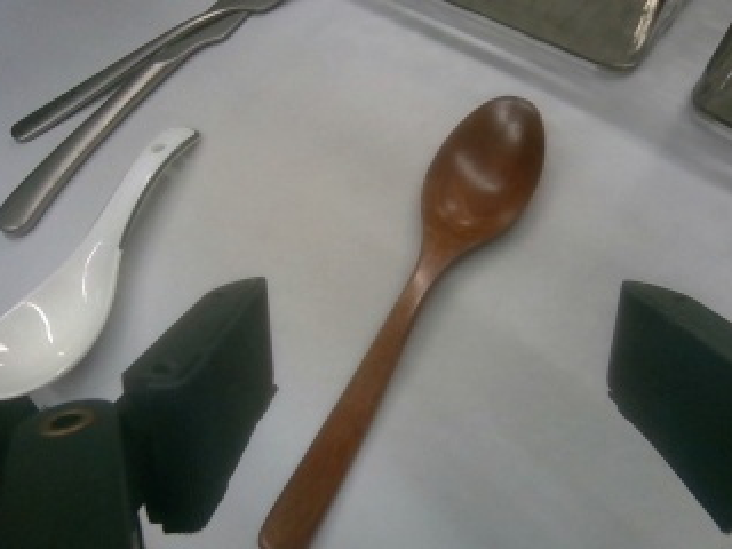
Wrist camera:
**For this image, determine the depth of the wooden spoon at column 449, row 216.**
about 18.2 centimetres

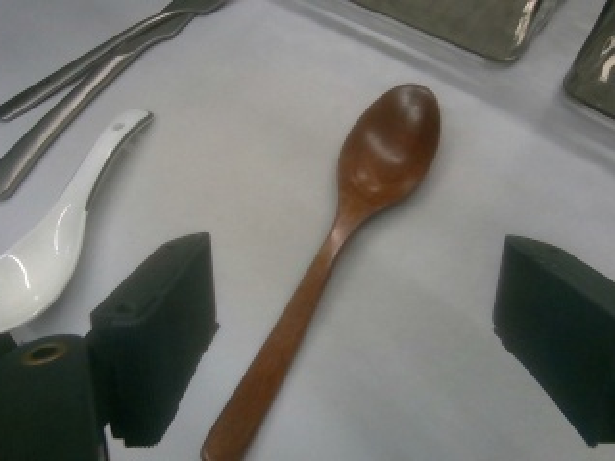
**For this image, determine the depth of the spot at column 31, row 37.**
about 28.0 centimetres

